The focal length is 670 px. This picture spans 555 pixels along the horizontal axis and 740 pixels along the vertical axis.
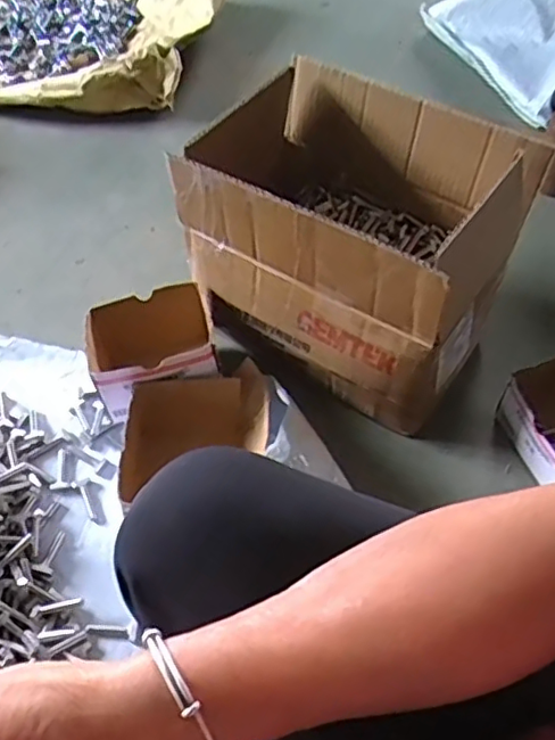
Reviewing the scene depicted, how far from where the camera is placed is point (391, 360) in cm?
73.4

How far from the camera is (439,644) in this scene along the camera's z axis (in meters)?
0.28

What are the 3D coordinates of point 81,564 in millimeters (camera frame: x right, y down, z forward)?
(-216, 214, 724)

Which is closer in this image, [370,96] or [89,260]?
[370,96]

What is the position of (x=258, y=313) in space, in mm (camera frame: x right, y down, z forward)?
(-23, -67, 816)

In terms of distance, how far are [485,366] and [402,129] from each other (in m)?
0.35

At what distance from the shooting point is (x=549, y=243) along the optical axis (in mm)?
998

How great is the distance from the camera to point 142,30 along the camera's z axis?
1.34 metres

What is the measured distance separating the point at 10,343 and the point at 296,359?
39.3 cm

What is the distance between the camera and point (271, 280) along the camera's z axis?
767mm

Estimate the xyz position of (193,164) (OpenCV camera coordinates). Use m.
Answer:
(-0.085, -0.206, 0.693)

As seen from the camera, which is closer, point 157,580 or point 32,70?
point 157,580

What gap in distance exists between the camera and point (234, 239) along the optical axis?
75.5 cm

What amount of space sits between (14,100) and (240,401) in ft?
2.47

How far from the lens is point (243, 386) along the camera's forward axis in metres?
0.81

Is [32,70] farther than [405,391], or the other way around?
[32,70]

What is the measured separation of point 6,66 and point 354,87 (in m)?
0.81

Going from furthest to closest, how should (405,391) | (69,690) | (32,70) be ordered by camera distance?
1. (32,70)
2. (405,391)
3. (69,690)

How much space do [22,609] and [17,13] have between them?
1.22 m

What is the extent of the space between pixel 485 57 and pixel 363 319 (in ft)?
2.22

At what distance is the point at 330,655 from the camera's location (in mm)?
276

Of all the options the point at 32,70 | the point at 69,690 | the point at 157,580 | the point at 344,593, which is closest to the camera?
the point at 69,690

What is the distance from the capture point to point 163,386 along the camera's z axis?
760 mm
